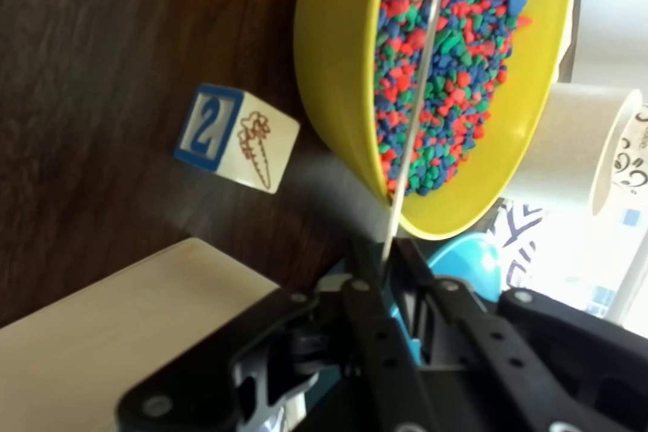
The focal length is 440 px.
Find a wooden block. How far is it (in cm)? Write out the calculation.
Position in the image: (239, 134)
Endpoints: (187, 117), (290, 154)
Apparent size = sqrt((290 - 187)^2 + (154 - 117)^2) = 109 px
Actual size: about 4.1 cm
Distance = focal length * actual size / apparent size = 440 * 4.1 / 109 = 16.6 cm
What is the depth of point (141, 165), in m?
0.161
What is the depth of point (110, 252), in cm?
16.3
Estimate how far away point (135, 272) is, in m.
0.165
